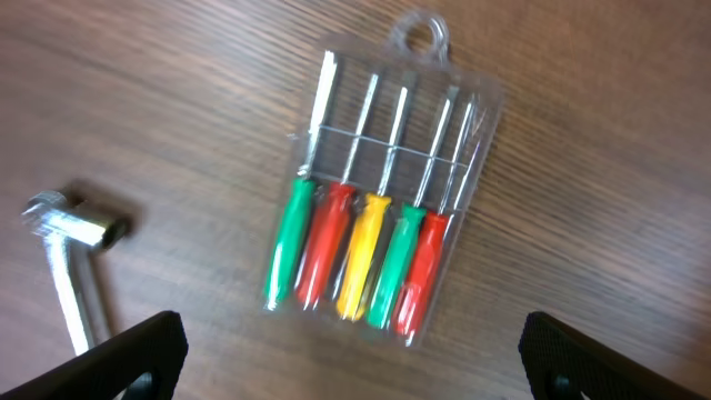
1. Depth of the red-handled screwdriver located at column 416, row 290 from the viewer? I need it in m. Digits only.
0.156
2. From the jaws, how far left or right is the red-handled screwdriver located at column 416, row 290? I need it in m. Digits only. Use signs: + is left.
-0.027
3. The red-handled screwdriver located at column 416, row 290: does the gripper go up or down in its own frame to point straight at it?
down
